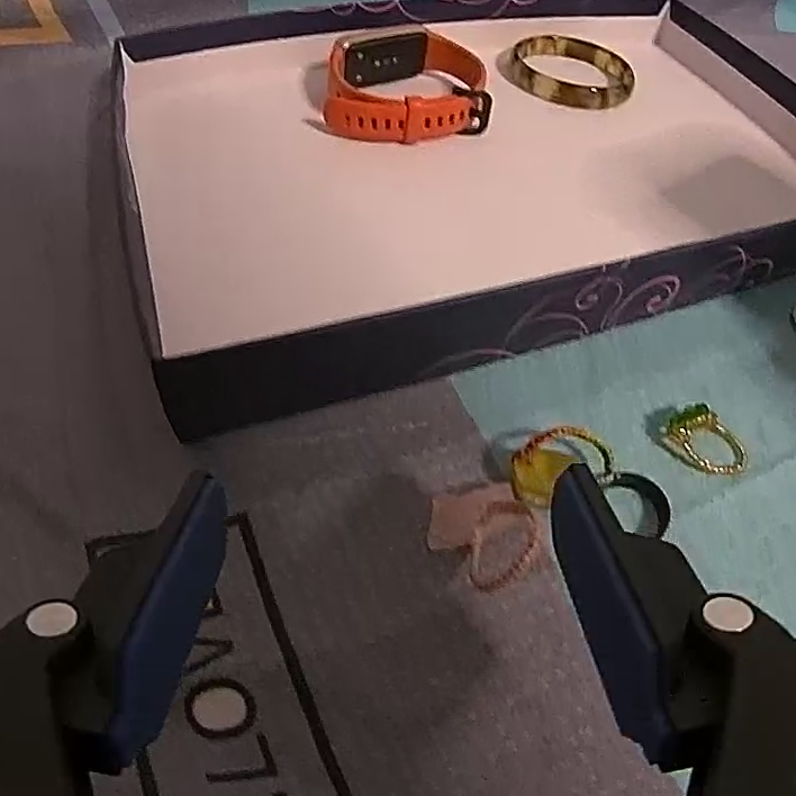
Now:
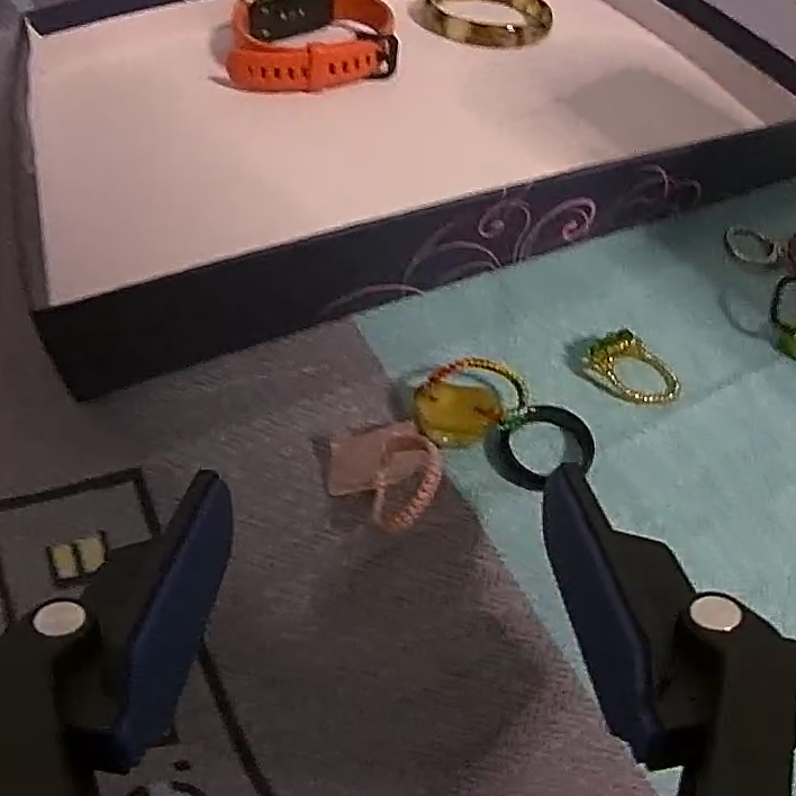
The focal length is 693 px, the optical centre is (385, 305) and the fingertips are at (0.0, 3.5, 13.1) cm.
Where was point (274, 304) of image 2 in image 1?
[383, 364]
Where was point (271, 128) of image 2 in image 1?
[367, 178]
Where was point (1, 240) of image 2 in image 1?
[99, 269]
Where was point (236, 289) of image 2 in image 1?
[346, 349]
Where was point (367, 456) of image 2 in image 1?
[466, 514]
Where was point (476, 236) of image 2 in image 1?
[571, 308]
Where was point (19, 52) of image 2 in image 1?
[114, 79]
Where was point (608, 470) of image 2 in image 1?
[680, 535]
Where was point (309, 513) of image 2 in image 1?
[409, 565]
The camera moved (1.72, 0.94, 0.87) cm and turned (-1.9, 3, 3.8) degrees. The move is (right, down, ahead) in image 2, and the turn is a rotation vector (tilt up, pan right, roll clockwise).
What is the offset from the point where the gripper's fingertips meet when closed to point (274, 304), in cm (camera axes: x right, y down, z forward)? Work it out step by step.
In image 1: (383, 364)
Lens distortion: small
Without the rotation = (383, 364) rotated by (1.9, -3, -3.8) degrees = (350, 342)
Shift in x = 350 - 274 = 76 px
Pixels from centre = 350 - 385 = -35 px
Depth = (focal length * move right - pixels from centre * move ahead) / shift = (693 * 1.72 - (-35) * 0.87) / 76 = (1191.96 - (-30.45)) / 76 = 1222.41 / 76 = 16.1 cm
Right of the camera = (x - centre x) * depth / focal length = (274 - 385) * 16.1 / 693 = -2.6 cm
Down from the camera = (y - centre y) * depth / focal length = (304 - 305) * 16.1 / 693 = 0.0 cm
Offset = (right, down, depth) - fingertips = (-2.6, 0.0, 16.1) - (0.0, 3.5, 13.1) = (-2.6, -3.5, 3.0) cm
Would closing now pinch that exact spot? no
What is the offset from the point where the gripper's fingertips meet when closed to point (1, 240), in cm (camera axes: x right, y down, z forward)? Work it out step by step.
In image 1: (99, 269)
Lens distortion: too large to triangulate
Depth by eye ≈ 19.1 cm
Right of the camera ≈ -11.9 cm
Down from the camera ≈ -2.0 cm
Offset = (right, down, depth) - fingertips = (-11.9, -2.0, 19.1) - (0.0, 3.5, 13.1) = (-11.9, -5.5, 6.0) cm
Would closing now pinch that exact spot? no
